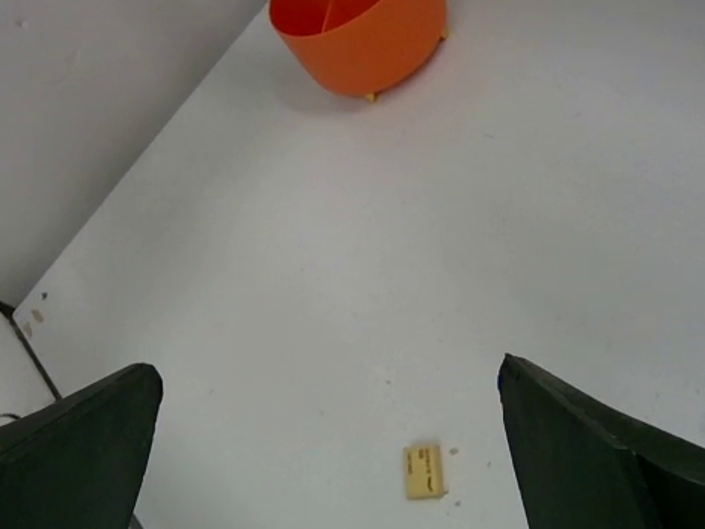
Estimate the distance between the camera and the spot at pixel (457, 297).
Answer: 43.2 centimeters
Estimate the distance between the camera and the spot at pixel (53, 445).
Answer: 9.5 centimeters
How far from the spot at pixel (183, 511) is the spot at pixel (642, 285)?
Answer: 37.4 centimeters
